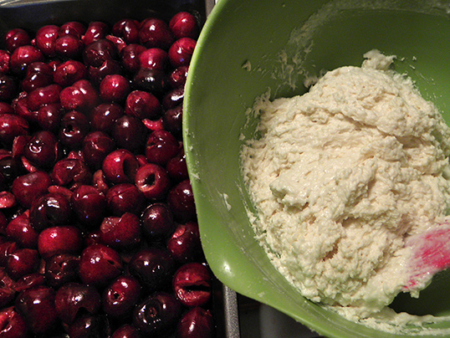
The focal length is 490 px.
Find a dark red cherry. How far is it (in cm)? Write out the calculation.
Location: (38, 309)
Edges: (32, 288), (44, 333)
Apparent size = √((44 − 32)² + (333 − 288)²) = 47 px
Actual size ≈ 2.4 cm
Distance from the camera = focal length × actual size / apparent size = 490 × 2.4 / 47 = 25.0 cm
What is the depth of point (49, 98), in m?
0.309
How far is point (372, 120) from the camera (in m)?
0.242
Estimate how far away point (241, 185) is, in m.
0.256
